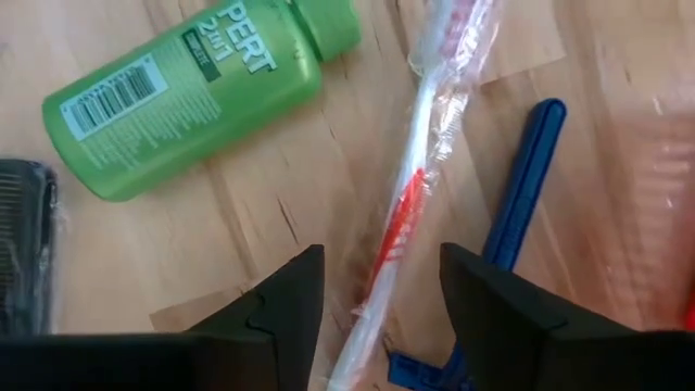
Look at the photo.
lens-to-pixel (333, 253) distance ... 127 mm
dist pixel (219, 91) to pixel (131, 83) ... 24 mm
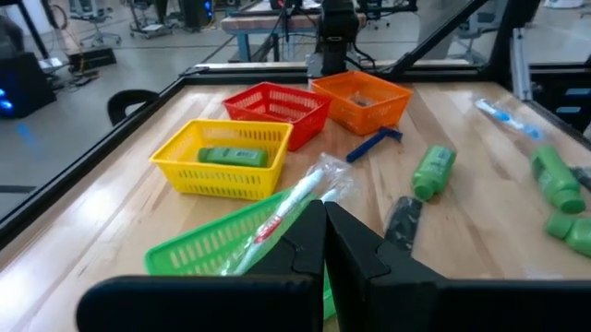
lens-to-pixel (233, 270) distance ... 251 mm
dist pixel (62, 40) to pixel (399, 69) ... 4269 mm
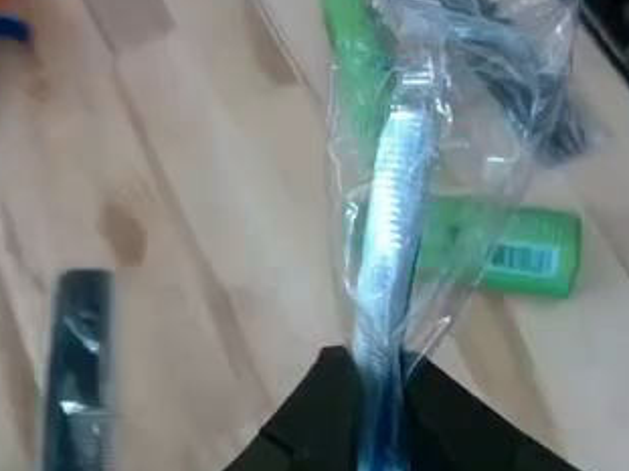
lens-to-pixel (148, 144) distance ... 340 mm
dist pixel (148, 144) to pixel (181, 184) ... 30 mm
